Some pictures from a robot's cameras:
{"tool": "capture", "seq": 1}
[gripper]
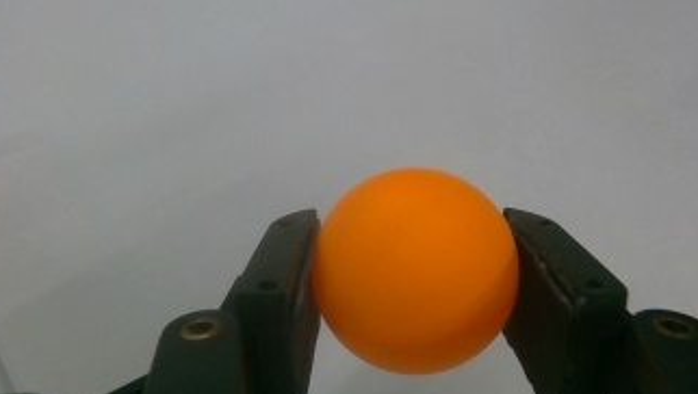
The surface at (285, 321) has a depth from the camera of 7 cm.
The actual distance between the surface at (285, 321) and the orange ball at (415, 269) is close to 2 cm.
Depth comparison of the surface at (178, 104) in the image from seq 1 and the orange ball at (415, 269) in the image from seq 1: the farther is the surface at (178, 104) in the image from seq 1.
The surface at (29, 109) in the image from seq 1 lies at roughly 22 cm from the camera.
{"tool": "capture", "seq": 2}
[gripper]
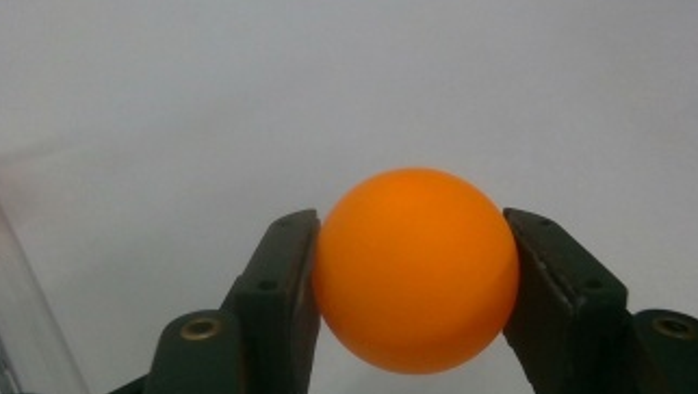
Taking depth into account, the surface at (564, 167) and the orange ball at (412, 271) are 23 cm apart.
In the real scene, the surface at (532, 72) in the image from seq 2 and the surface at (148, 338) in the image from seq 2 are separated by 27 cm, point to point.
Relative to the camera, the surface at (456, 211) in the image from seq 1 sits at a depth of 7 cm.
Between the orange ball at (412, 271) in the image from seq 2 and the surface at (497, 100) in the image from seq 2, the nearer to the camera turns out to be the orange ball at (412, 271) in the image from seq 2.
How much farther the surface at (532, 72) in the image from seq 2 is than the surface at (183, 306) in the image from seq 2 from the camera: 12 cm.
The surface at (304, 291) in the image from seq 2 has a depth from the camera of 8 cm.
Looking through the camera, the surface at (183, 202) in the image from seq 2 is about 21 cm away.
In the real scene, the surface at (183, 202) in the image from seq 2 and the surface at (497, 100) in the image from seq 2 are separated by 19 cm, point to point.
